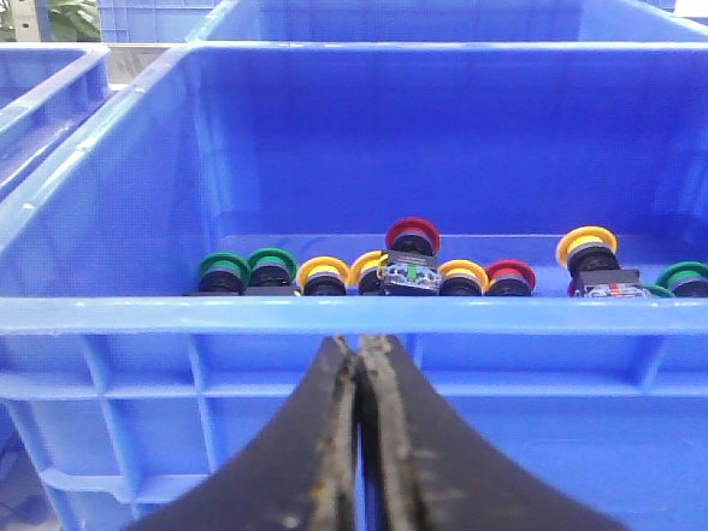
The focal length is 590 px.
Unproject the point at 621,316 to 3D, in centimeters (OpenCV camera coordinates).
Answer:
(7.5, 1.4, 16.9)

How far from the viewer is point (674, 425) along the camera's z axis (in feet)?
0.65

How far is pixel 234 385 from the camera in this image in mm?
180

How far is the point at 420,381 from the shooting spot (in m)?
0.09

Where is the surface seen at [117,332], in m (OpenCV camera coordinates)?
(-0.065, 0.018, 0.165)

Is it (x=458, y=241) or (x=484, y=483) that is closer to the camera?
(x=484, y=483)

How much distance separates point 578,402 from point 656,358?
0.03m

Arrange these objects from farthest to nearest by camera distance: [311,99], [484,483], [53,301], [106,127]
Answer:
[311,99] > [106,127] > [53,301] > [484,483]

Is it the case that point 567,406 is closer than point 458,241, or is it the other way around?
point 567,406

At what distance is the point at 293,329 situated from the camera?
165 mm

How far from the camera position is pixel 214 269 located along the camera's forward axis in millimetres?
404

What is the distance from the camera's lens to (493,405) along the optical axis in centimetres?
19.1

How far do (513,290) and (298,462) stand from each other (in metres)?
0.35

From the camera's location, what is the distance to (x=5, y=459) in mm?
308

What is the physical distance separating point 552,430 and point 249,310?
10.8 cm

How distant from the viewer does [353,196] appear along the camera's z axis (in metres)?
0.48

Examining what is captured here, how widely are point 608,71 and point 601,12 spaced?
0.893 feet

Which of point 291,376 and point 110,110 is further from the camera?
point 110,110

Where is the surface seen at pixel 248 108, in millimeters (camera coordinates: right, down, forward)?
(-79, -117, 440)

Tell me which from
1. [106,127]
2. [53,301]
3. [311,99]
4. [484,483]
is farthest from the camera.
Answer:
[311,99]

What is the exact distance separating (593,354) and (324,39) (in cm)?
60.3

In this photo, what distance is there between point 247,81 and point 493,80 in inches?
7.08

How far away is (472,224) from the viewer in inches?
19.55
